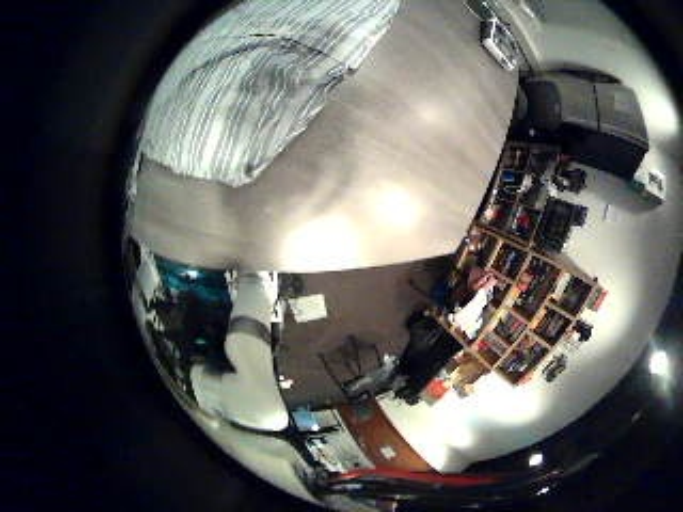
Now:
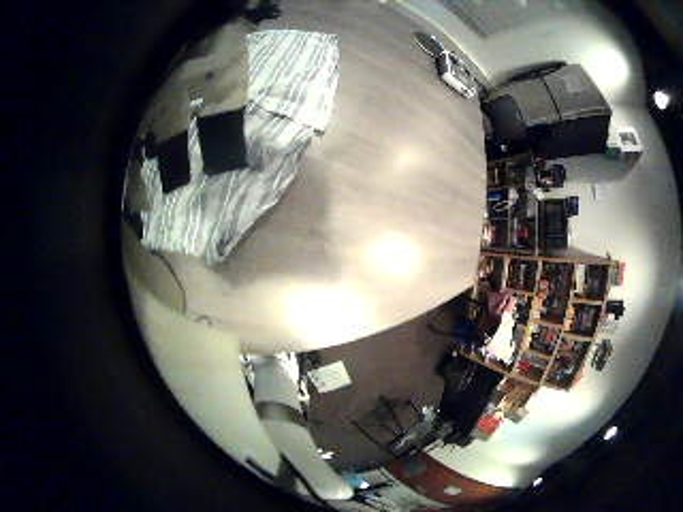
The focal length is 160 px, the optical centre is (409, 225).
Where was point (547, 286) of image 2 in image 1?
[528, 281]
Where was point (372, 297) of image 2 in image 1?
[363, 235]
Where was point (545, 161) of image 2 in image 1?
[570, 161]
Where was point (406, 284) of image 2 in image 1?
[396, 231]
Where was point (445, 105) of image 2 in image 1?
[477, 70]
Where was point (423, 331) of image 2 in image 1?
[403, 284]
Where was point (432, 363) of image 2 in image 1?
[403, 316]
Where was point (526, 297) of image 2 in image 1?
[505, 283]
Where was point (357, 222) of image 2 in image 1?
[364, 163]
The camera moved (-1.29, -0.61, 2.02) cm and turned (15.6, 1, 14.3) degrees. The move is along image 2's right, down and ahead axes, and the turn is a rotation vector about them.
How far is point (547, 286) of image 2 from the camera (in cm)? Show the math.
Match in image 1: (528, 281)
Lens distortion: too large to triangulate
Depth ≈ 125.5 cm
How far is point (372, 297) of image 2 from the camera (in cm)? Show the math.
Match in image 1: (363, 235)
Lens distortion: small
Corrected for the turn = (363, 235) rotated by (-15.6, -1, -14.3) degrees = (367, 293)
Parallax in x = 367 - 372 = -5 px, too small to triangulate
Depth ≈ 26.8 cm
